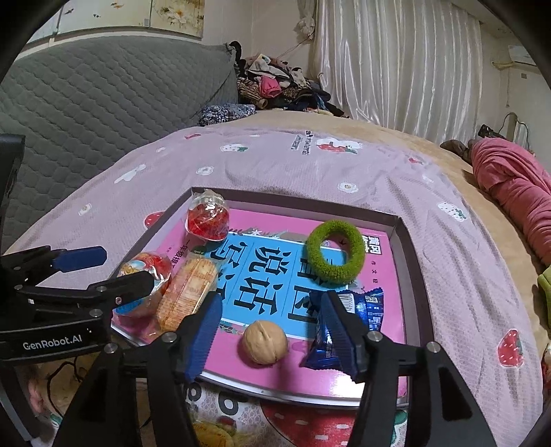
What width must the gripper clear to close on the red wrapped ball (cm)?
4.9

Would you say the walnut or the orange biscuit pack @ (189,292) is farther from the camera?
orange biscuit pack

